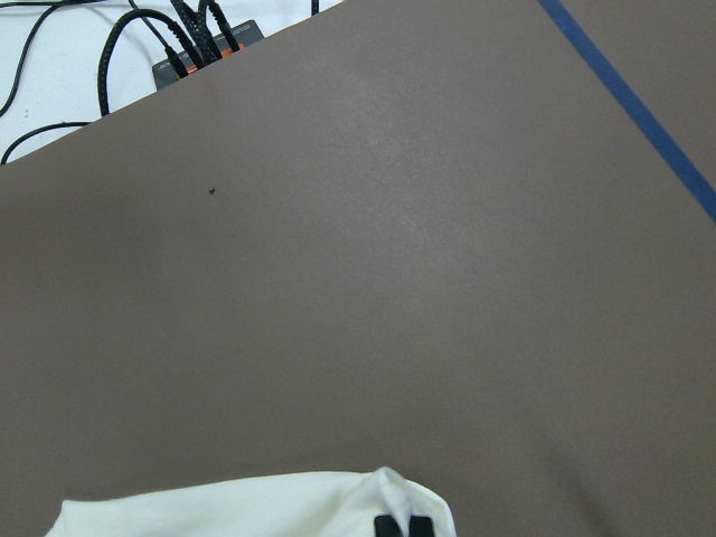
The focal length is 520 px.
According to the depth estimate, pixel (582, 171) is 25.9 cm from the camera.
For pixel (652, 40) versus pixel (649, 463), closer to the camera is pixel (649, 463).
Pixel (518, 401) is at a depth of 22.7 cm.
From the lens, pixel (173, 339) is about 25.5 cm away.
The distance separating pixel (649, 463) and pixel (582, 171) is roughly 13.7 cm.
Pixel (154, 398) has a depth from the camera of 24.7 cm.
